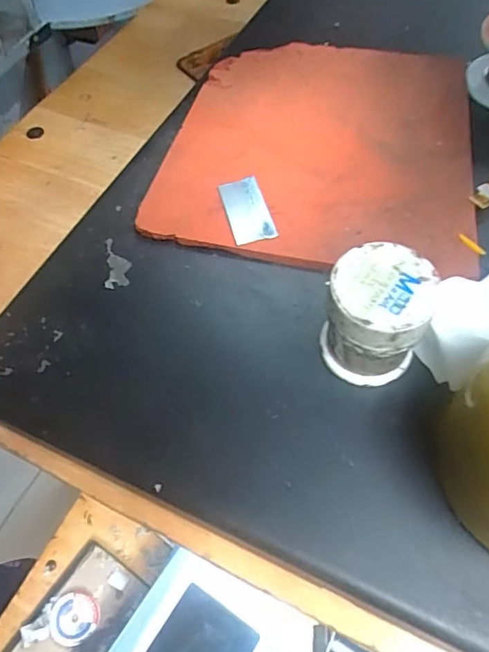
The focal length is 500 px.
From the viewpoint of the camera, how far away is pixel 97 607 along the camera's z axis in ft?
1.697

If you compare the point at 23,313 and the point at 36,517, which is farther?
the point at 36,517

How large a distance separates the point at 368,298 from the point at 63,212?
0.615 ft

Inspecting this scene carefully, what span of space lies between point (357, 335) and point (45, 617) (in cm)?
51.5

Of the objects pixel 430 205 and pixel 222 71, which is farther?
pixel 222 71

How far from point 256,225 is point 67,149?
0.151 meters

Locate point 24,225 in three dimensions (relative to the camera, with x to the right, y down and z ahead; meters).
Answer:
(-0.118, -0.054, 0.267)

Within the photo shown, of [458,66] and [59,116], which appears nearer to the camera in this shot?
[458,66]

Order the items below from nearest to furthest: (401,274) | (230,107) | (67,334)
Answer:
(401,274) → (67,334) → (230,107)

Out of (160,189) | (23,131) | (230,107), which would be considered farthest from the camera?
(23,131)

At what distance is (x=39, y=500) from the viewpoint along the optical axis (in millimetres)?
1393

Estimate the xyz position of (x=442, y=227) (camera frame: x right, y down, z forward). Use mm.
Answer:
(84, -42, 212)

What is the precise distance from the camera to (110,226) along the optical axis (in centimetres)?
23.3

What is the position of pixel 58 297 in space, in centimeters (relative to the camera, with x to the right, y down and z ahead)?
(-7.9, -1.2, 21.3)

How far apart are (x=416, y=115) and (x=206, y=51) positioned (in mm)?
160

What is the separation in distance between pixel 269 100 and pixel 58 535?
517 mm

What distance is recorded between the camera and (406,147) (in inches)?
9.31

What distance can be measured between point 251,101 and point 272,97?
1.1 centimetres

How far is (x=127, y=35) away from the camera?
35.6 centimetres

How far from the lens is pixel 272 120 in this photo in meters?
0.251

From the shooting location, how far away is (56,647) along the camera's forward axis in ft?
1.639

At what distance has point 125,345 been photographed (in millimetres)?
204

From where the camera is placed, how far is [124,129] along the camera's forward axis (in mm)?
306
